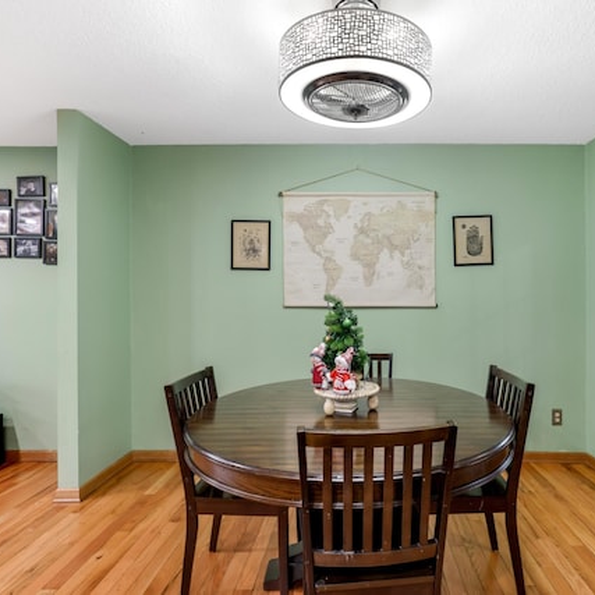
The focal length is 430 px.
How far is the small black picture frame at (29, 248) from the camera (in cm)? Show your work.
Endpoints: (13, 248), (42, 248)
Physical size: about 23.2 cm
Size in the image = 42 - 13 = 29 px
Depth = focal length * physical size / size in the image = 430 * 23.2 / 29 = 344.0 cm
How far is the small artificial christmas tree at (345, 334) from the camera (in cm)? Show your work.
Endpoints: (333, 295), (331, 370)
Physical size: about 34.6 cm
Size in the image = sqrt((333 - 331)^2 + (370 - 295)^2) = 75 px
Depth = focal length * physical size / size in the image = 430 * 34.6 / 75 = 198.4 cm
